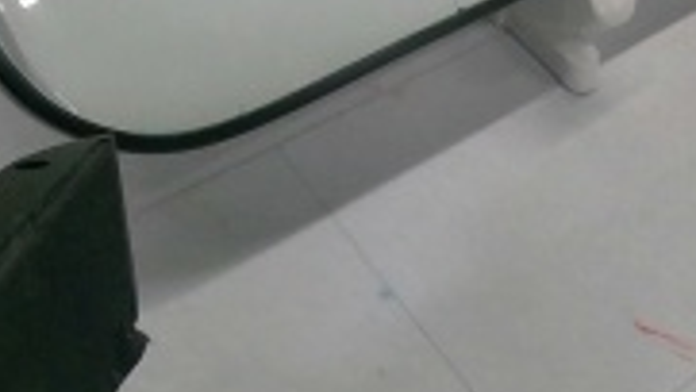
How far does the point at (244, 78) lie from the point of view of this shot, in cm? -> 15.1
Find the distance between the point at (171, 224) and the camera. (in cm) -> 17.2
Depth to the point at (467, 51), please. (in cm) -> 20.6
